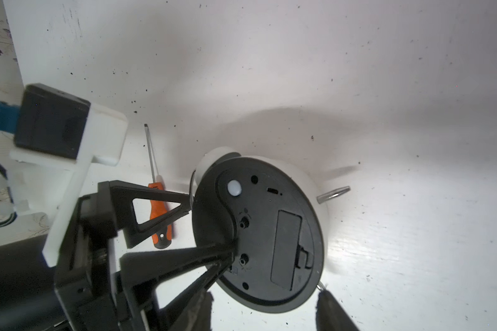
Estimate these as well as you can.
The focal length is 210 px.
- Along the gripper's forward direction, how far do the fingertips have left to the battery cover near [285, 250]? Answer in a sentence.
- For the fingertips to be even with the battery cover near [285, 250], the arm must advance 0.051 meters.
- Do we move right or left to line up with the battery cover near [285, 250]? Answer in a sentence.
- Measured against the claw, the battery cover near [285, 250] lies right.
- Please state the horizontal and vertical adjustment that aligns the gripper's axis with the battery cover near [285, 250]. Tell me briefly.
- It's 0.017 meters right and 0.021 meters down.
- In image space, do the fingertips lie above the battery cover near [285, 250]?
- No.
